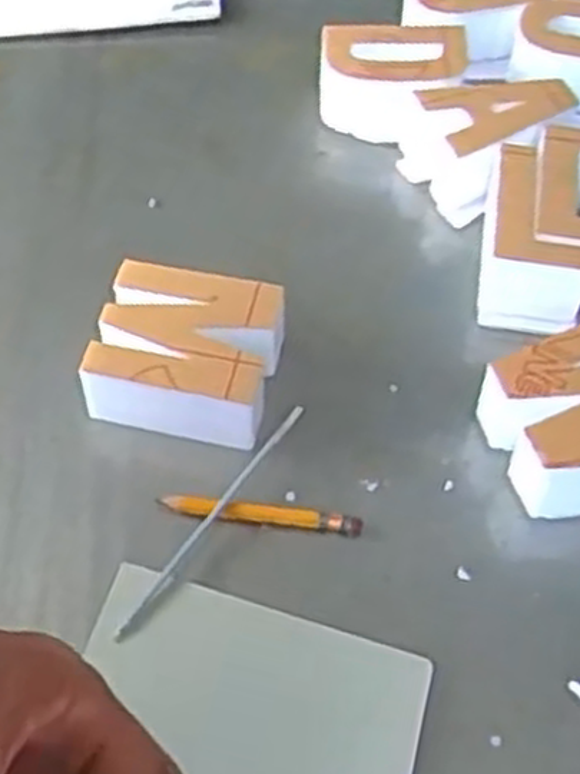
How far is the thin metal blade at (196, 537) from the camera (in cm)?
47.0
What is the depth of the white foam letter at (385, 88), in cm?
63.2
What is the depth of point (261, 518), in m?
0.472
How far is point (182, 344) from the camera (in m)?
0.489
